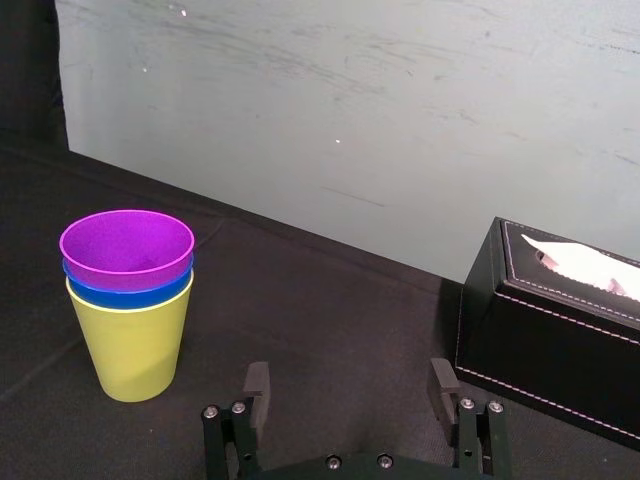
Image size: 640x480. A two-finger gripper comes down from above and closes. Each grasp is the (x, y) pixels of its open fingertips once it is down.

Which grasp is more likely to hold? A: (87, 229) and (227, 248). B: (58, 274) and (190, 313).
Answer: B

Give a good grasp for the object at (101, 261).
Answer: [[41, 290], [211, 276]]

